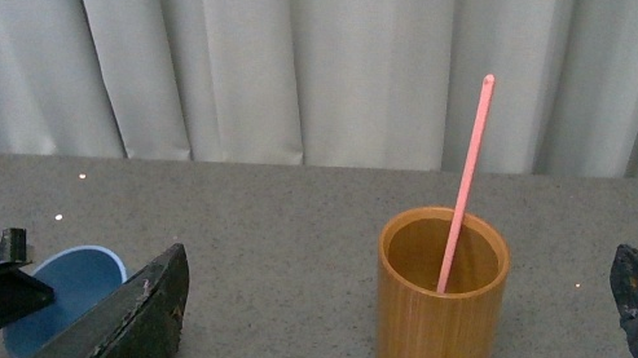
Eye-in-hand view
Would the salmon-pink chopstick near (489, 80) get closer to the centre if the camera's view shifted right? yes
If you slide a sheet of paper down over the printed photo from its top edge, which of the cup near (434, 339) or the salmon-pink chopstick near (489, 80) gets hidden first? the salmon-pink chopstick
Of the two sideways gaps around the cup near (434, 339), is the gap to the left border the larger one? yes
